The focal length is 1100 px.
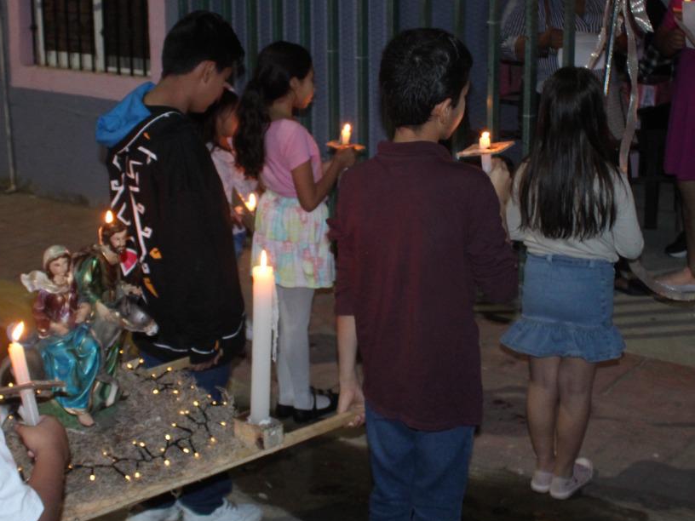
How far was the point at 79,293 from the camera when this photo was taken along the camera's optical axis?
3.02 meters

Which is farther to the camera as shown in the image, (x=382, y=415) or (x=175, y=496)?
(x=175, y=496)

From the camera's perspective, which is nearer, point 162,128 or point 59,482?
point 59,482

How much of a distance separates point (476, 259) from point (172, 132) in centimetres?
110

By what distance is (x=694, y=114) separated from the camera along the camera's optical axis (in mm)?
6426

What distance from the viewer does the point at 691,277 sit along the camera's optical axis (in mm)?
6602

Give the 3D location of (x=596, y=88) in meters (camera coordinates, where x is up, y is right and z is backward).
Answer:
(0.60, 0.88, -3.85)

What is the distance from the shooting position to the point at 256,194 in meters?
5.02

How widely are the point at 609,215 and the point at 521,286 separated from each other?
7.63 ft

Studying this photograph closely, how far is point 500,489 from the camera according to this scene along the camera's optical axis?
4.53 metres

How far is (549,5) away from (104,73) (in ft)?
12.7

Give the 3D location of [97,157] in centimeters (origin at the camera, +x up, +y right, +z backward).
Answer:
(84, -203, -894)

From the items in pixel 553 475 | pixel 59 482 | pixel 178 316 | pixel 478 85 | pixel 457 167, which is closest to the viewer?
pixel 59 482

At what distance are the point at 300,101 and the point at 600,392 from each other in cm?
211

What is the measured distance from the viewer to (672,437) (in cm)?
494

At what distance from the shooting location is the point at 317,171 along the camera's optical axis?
15.9ft

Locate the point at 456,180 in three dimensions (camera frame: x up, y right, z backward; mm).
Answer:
(221, 298, -3018)

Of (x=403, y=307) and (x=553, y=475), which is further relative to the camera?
(x=553, y=475)

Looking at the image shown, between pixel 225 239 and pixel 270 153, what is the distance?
1102 millimetres

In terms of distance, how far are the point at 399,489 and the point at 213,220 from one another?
3.41 feet

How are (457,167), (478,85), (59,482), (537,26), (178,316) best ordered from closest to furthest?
(59,482)
(457,167)
(178,316)
(537,26)
(478,85)

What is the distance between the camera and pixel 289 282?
483 centimetres

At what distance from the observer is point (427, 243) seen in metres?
3.01
